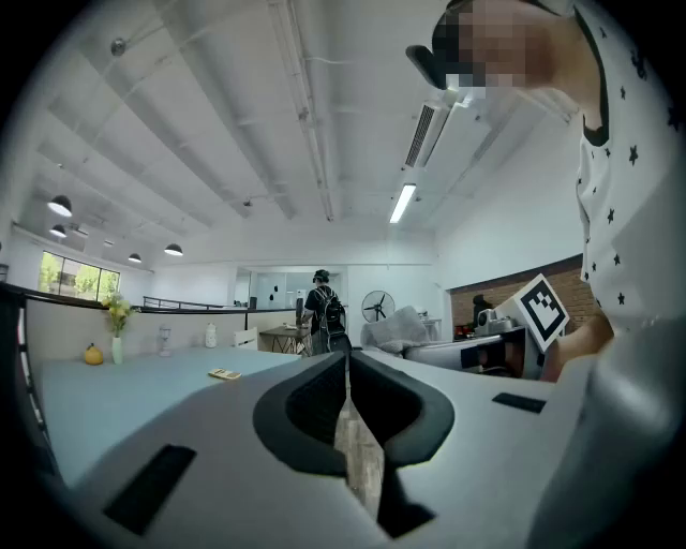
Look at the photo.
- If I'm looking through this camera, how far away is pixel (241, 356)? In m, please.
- 0.868 m.
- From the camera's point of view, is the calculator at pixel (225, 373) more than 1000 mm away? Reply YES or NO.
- NO.
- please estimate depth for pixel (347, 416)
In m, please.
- 1.272 m.
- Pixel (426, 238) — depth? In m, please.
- 4.058 m.
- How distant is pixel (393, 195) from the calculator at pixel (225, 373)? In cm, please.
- 379.3 cm.
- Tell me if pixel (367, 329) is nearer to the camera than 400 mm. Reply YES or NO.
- YES.
